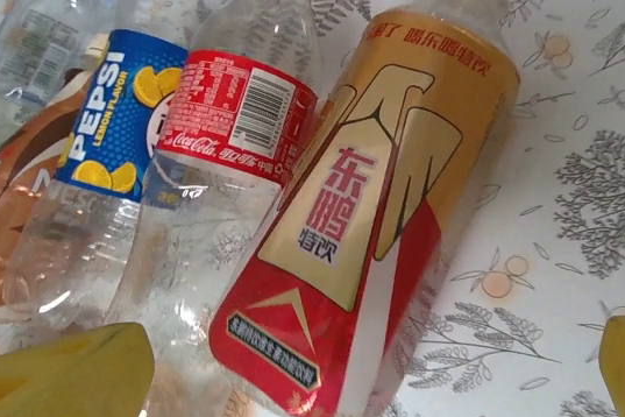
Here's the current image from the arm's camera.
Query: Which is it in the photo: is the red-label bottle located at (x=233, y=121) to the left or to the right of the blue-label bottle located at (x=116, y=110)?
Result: right
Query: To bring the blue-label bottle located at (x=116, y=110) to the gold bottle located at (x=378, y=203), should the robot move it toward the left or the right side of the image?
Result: right
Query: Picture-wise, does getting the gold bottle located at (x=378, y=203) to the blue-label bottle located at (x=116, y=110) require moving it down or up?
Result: up
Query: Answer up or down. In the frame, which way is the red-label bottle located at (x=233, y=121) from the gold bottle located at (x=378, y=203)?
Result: up
